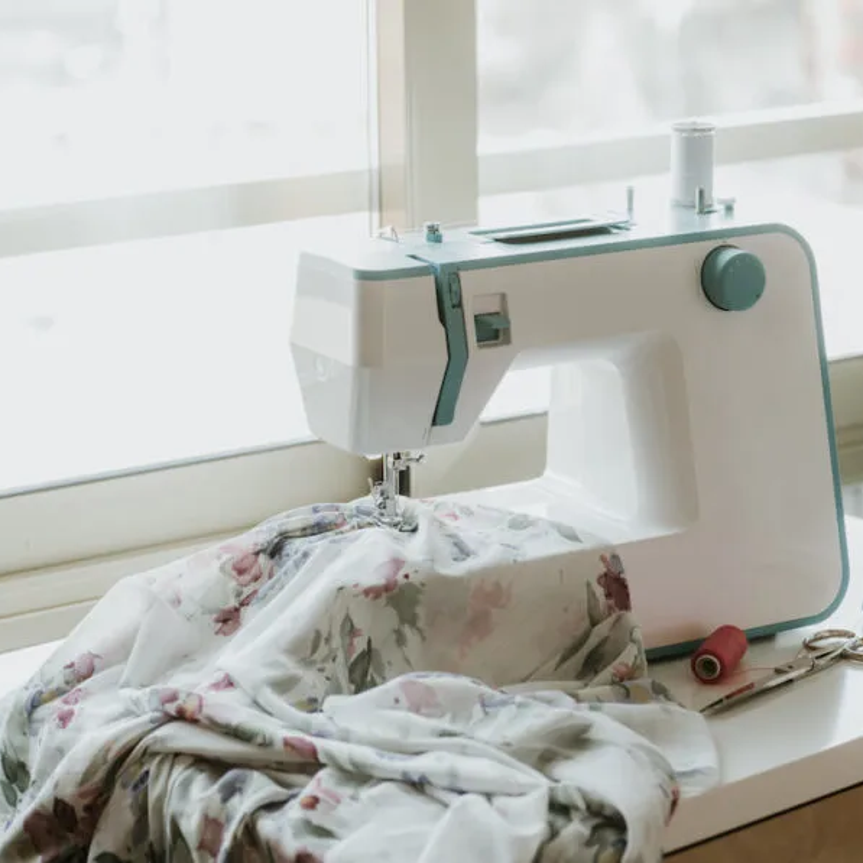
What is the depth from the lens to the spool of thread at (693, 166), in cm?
135.8
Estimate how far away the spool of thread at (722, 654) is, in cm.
128.8
